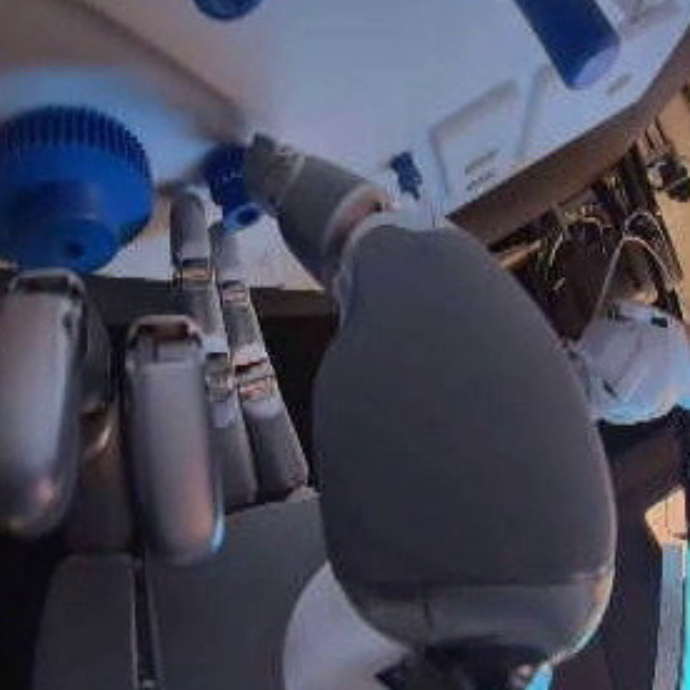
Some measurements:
What distance separates the blue gear near 58,186 from the camera, in inches? 2.7 in.
Tell me the distance between the camera and pixel 243,211. In inches, please. 4.6 in.
Is pixel 36,196 further away from the camera than pixel 263,233? No.
Estimate depth: pixel 91,138. In inches, please. 2.6 in.
